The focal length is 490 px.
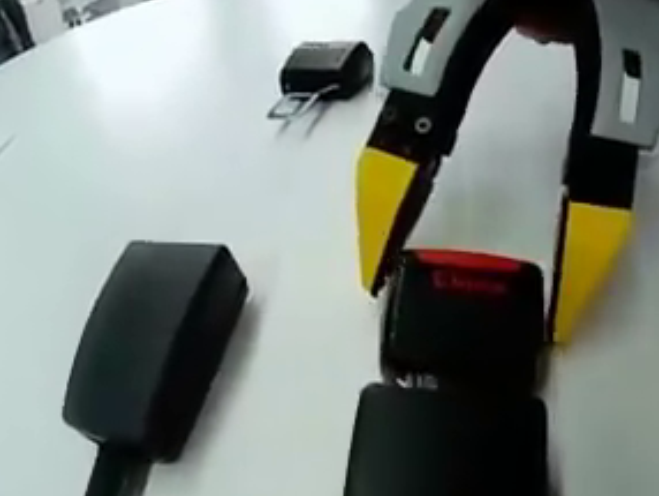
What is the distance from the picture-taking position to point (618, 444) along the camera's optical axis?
0.399 ft

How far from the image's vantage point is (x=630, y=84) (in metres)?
0.135

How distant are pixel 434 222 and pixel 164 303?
0.112 metres

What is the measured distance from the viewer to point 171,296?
159 mm

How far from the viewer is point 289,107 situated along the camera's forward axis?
0.296 metres

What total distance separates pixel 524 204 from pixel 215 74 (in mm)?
265

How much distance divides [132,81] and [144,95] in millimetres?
51

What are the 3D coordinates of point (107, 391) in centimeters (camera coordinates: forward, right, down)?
(14.3, -7.4, 4.1)

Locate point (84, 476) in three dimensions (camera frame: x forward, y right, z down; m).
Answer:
(0.149, -0.095, 0.074)

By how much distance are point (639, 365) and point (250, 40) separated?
39.8 cm

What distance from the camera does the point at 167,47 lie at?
455mm

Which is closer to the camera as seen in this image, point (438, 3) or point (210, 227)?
point (438, 3)

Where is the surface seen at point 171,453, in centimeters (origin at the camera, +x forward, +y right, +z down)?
(14.3, -5.4, 6.2)

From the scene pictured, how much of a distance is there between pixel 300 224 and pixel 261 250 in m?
0.021

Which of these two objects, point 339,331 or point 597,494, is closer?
point 597,494

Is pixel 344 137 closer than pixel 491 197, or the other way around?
pixel 491 197

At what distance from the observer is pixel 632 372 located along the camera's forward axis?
13.8 cm

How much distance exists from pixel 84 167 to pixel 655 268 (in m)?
0.338

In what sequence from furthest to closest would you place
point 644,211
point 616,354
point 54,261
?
point 54,261 → point 644,211 → point 616,354

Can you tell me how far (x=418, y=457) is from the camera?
10.5 cm

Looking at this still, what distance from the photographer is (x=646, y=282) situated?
164 mm

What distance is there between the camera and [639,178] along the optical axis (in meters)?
0.209

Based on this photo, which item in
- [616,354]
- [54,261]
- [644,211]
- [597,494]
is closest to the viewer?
[597,494]
